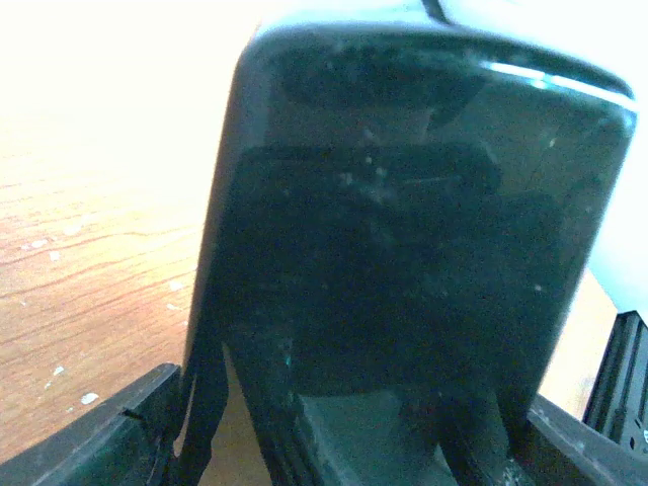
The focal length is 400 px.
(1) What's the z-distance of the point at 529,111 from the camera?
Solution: ~5.3 cm.
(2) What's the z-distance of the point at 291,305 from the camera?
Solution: ~6.5 cm.
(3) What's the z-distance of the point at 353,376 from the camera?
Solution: ~6.9 cm.
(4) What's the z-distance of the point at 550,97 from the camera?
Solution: ~5.2 cm.
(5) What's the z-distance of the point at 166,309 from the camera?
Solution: ~21.2 cm.
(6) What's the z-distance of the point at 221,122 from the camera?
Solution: ~29.2 cm.
